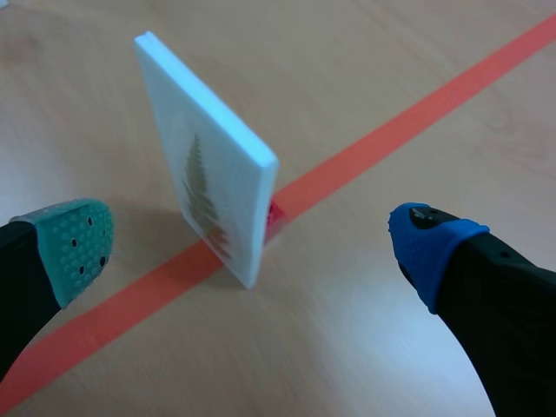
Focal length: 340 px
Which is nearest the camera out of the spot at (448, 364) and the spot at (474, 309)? The spot at (474, 309) is closer.
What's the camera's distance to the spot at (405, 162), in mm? I'd estimate 218 mm.
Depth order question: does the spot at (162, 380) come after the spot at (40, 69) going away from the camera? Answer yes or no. No
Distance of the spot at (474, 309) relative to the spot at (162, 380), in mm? Estimated: 141 mm.
